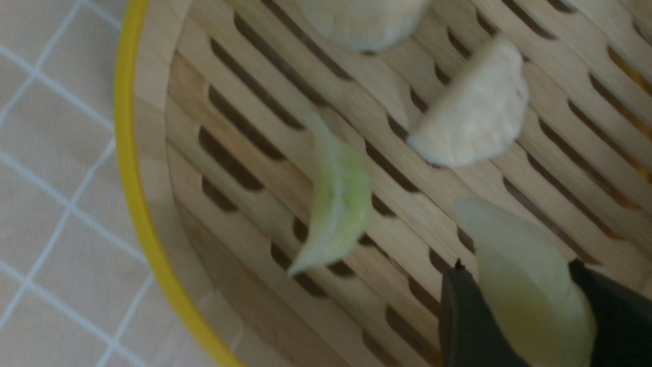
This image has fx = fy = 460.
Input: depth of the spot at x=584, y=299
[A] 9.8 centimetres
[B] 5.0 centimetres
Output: A
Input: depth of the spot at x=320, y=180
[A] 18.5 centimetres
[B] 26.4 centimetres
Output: A
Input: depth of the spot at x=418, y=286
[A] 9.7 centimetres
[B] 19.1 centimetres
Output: B
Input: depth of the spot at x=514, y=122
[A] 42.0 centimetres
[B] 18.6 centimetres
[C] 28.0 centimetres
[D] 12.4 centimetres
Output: B
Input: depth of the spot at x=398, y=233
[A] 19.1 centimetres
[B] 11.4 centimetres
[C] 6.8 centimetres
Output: A
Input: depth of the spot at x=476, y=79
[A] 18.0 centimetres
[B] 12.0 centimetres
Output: A
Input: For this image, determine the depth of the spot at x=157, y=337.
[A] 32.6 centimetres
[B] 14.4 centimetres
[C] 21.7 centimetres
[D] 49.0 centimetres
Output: C
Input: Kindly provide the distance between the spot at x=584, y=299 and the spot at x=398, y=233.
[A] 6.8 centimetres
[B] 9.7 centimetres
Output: B
